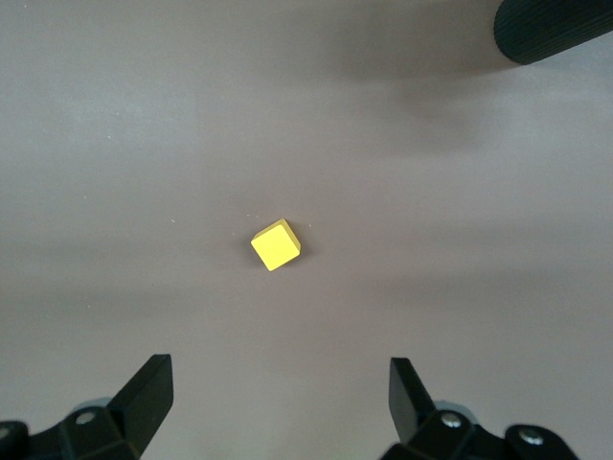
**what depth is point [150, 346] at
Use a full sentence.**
From the viewpoint of this photo, point [150, 346] is 58 cm away.

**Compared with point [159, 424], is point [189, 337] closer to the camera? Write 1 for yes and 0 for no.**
0

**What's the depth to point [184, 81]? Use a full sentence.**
From where the picture was taken, point [184, 81] is about 50 cm away.

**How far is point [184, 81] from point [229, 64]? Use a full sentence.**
Measured point to point, point [184, 81] and point [229, 64] are 7 cm apart.

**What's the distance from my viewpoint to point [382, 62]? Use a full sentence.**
The distance from the camera to point [382, 62] comes out to 49 cm.

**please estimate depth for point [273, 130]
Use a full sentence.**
The range from the camera to point [273, 130] is 51 cm.

